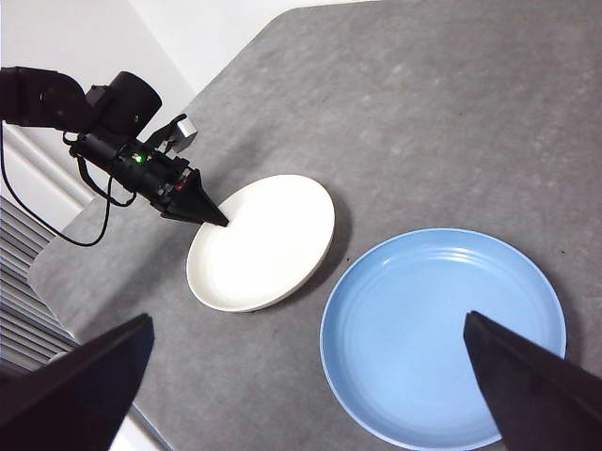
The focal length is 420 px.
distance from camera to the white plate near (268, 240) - 20.5 inches
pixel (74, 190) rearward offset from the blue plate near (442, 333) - 38.5 inches
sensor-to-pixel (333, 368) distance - 14.9 inches
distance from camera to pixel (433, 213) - 17.9 inches
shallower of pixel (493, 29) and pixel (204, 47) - pixel (493, 29)
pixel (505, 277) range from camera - 14.7 inches
